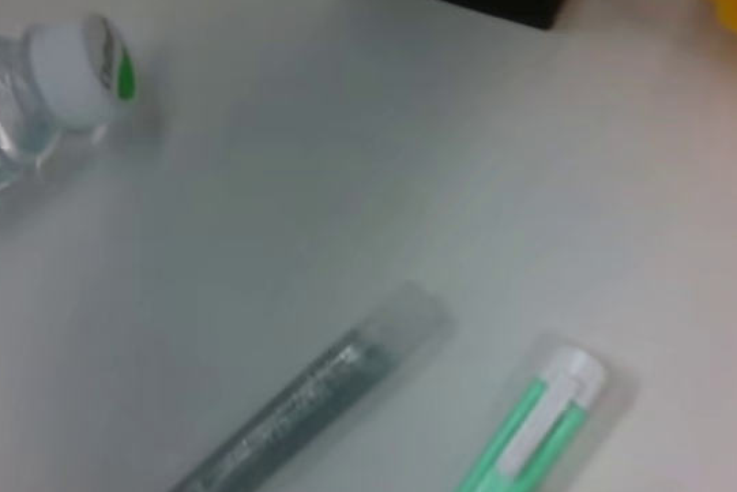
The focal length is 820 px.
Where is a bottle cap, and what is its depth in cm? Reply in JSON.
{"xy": [82, 66], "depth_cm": 23.4}
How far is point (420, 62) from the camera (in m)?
0.247
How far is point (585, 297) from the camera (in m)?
0.216
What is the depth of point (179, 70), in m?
0.272
